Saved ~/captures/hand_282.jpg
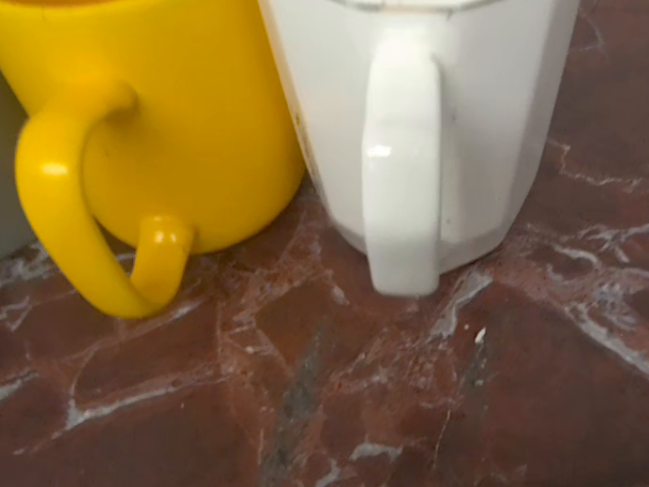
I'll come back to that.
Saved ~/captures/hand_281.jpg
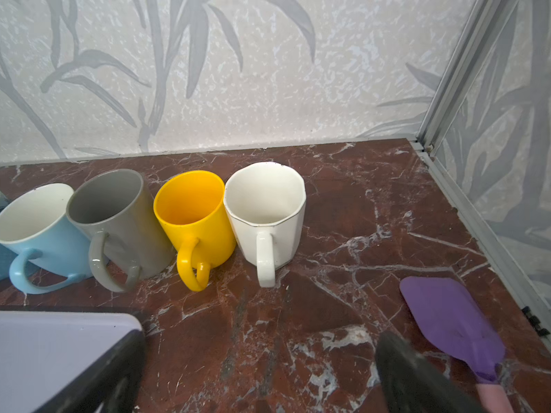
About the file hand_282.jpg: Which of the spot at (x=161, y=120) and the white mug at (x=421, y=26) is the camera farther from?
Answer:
Farther: the spot at (x=161, y=120)
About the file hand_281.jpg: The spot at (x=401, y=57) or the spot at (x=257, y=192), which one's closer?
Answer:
The spot at (x=257, y=192) is closest.
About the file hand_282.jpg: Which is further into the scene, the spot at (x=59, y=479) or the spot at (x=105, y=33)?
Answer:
It's the spot at (x=59, y=479).
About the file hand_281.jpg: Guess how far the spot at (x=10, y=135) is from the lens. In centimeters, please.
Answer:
It's about 47 centimetres away.
